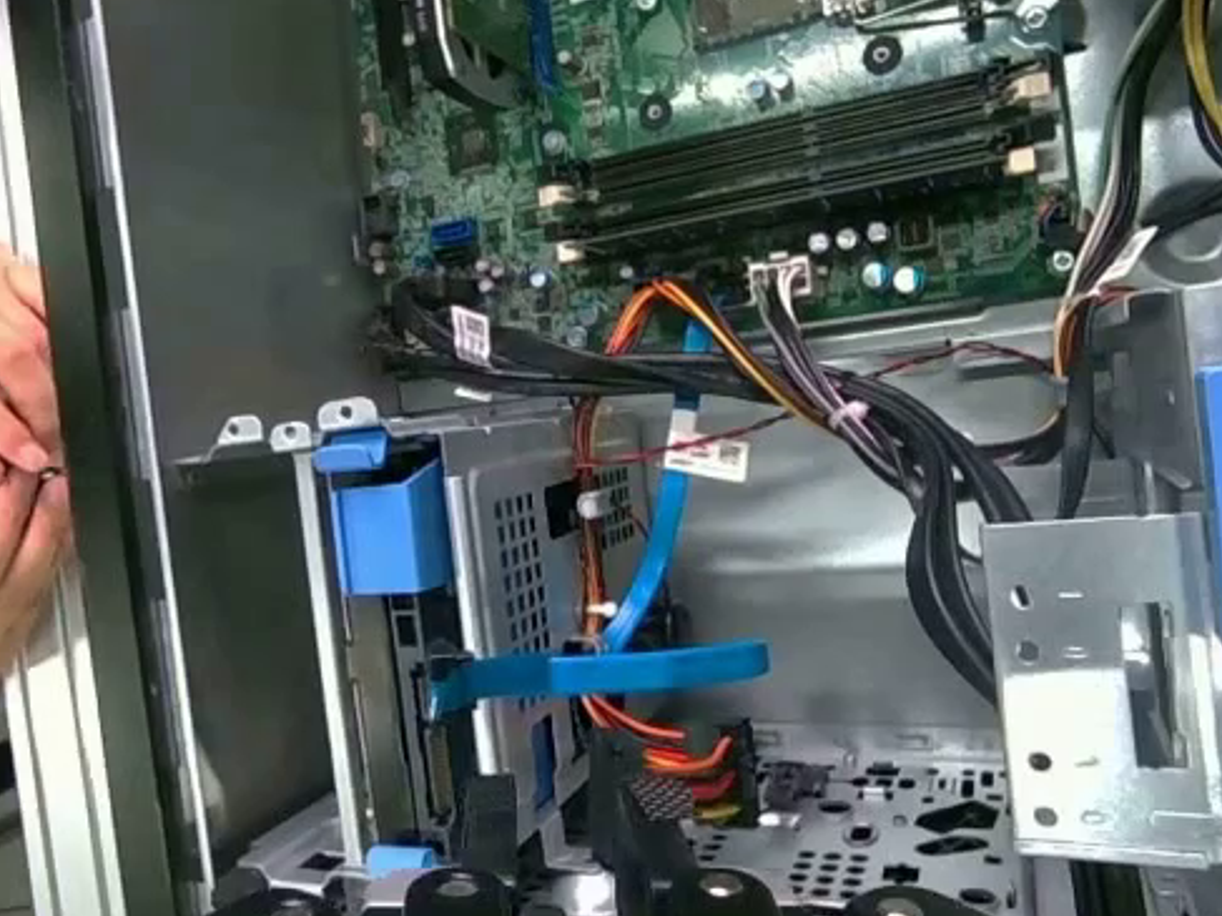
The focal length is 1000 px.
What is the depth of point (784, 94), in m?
0.33
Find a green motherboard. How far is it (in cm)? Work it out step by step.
Pixel: (703, 106)
Endpoints: (362, 89), (1056, 62)
Span in the image = √((1056 - 362)² + (89 - 62)²) = 695 px
Real span ≈ 24.5 cm
Distance = focal length · real span / span in the image = 1000 · 24.5 / 695 = 35.3 cm
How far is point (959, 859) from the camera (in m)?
0.26
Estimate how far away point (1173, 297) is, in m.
0.17
